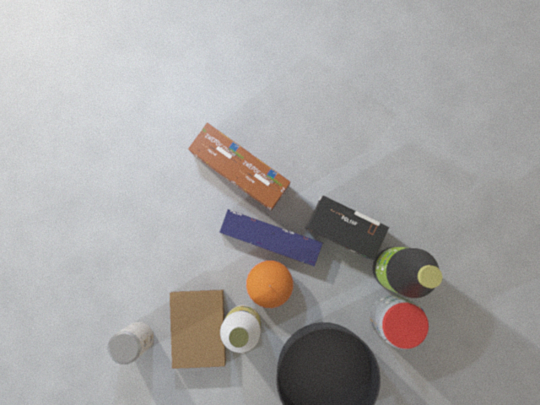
[request] Next, the distance between the can near (130, 342) and point (423, 324).
[reply] Roughly 46 cm.
[request] Who's farther from the camera here, the box near (271, 237) or the bottle near (241, 328)?
[reply] The box.
[request] camera to point (269, 86) distance pls
[reply] Roughly 131 cm.
